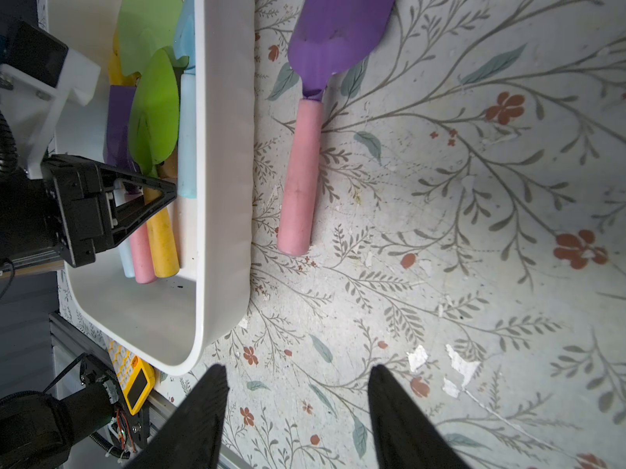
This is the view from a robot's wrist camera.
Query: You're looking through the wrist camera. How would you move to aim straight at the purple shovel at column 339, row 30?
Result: Right by 2.2cm / up by 11.7cm.
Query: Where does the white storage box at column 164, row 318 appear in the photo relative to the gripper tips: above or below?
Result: Above.
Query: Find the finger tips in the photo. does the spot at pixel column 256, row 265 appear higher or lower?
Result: Higher.
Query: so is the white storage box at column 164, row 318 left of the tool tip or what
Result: Yes.
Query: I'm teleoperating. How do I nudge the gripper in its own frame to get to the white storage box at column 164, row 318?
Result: Left by 13.9cm / down by 10.6cm / forward by 13.8cm.
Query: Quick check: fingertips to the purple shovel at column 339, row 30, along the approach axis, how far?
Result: 12.8cm.
